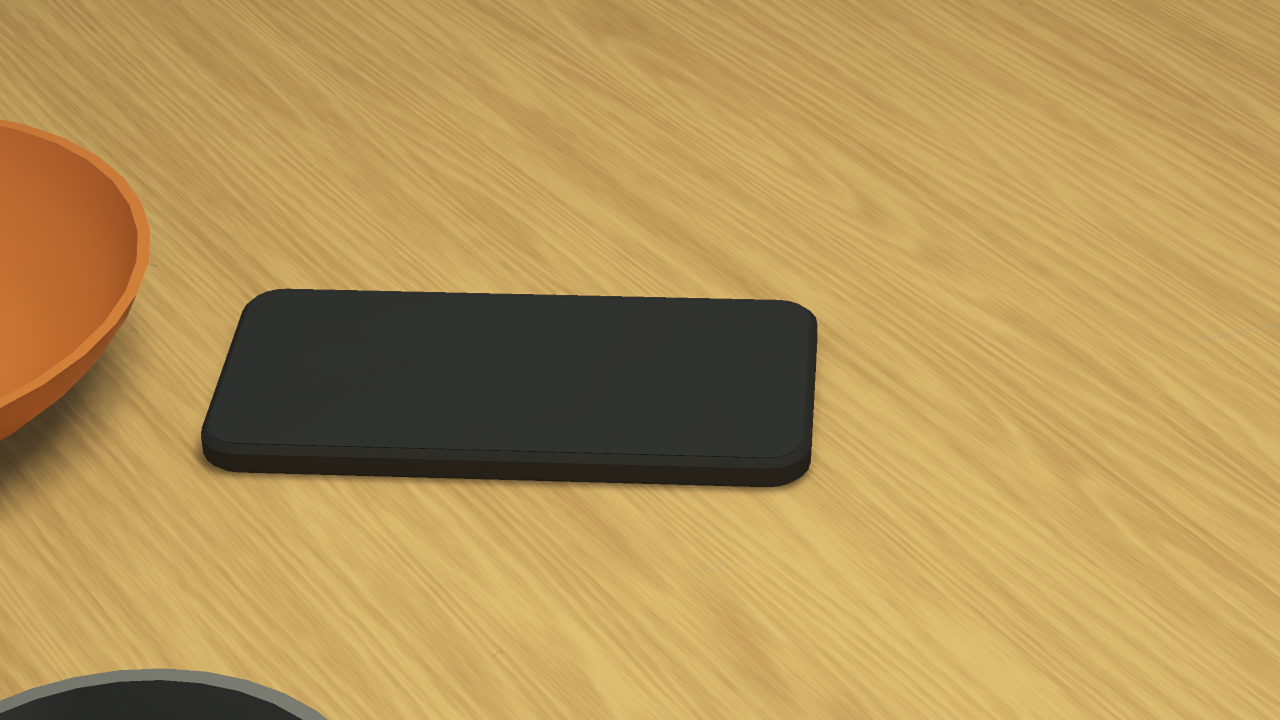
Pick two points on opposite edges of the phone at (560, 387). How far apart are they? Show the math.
True size ≈ 14.3 cm
Opposite edges: (219, 378), (814, 394)
Size in pixels = √((814 - 219)² + (394 - 378)²) = 595 px
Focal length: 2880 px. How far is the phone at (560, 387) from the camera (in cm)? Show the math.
Depth = focal length × true size / size in pixels = 2880 × 14.3 / 595 = 69.2 cm
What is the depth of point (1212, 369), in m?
0.70
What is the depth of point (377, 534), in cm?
65.6
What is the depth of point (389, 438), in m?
0.67
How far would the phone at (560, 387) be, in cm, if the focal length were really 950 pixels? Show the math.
Depth = focal length × true size / size in pixels = 950 × 14.3 / 595 = 22.8 cm
